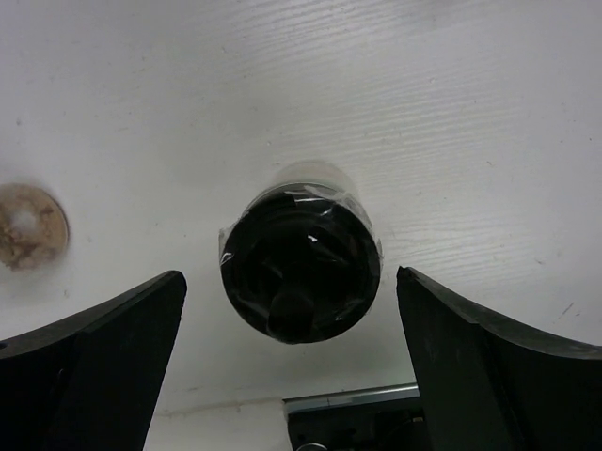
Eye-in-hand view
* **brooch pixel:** not visible
